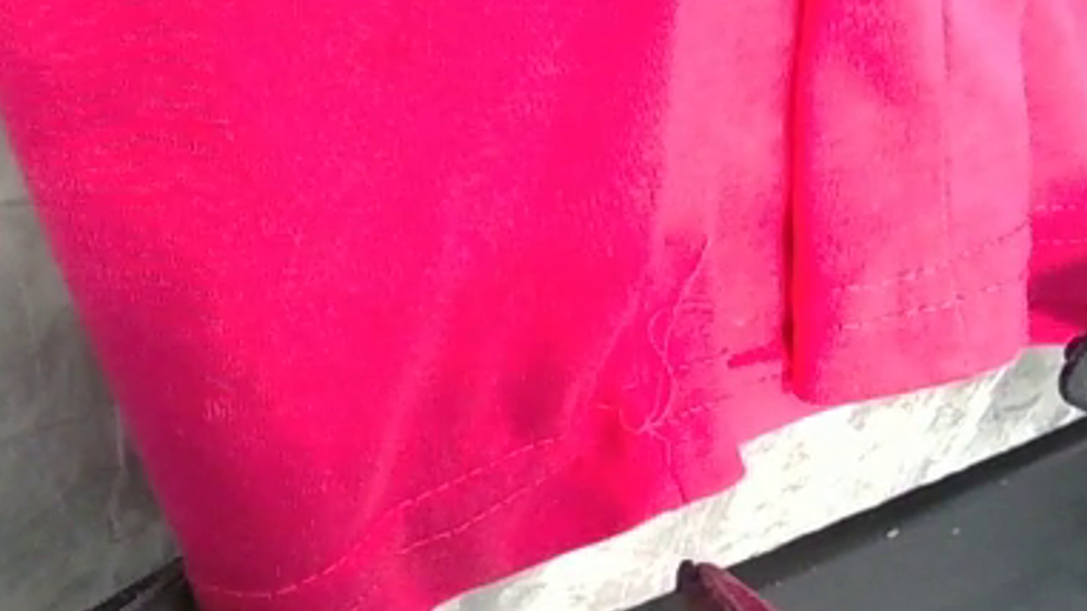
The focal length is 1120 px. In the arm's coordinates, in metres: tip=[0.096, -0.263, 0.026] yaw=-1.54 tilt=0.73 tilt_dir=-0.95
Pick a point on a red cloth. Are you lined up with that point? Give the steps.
Red cloth: at (514, 127)
Spot straight below the gripper: (414, 560)
Error right in the image ≈ 0.018 m
Error up in the image ≈ 0.055 m
Image right, in the arm's axes = (cos(yaw), sin(yaw)) = (cos(-1.54), sin(-1.54)) = (0.031, -1.000)
Image up, in the arm's axes = (-sin(yaw), cos(yaw)) = (1.000, 0.031)
Move = error right × image right + error up × image up = 0.018 × (0.031, -1.000) + 0.055 × (1.000, 0.031) = (0.056, -0.016) m
New position = tip + move = (0.096, -0.263) + (0.056, -0.016) = (0.152, -0.279) m
Length of the move = √(0.056² + (-0.016)²) = 0.058 m
Lined up (within 0.02 m)? 0.058 ≥ 0.02, so no
